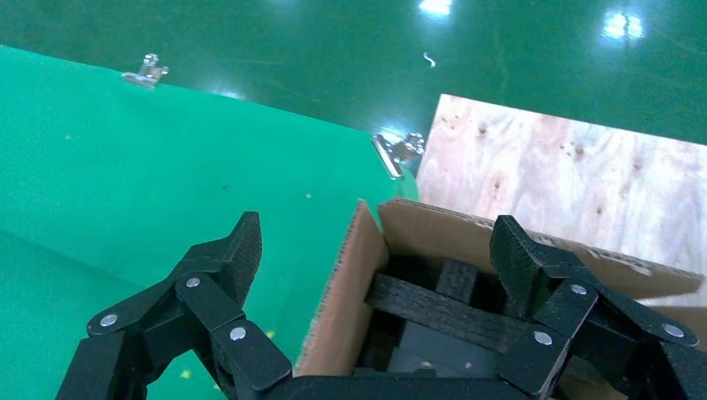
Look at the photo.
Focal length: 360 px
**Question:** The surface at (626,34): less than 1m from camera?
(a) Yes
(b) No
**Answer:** (a)

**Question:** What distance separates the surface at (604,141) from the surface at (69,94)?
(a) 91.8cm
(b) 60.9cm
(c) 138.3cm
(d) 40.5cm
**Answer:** (a)

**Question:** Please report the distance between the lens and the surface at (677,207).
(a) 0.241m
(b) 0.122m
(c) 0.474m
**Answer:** (c)

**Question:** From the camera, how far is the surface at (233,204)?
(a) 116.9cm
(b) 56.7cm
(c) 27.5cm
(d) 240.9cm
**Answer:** (b)

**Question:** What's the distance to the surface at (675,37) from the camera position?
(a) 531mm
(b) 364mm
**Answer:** (a)

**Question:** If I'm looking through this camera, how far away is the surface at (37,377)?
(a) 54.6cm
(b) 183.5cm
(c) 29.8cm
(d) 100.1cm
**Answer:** (a)

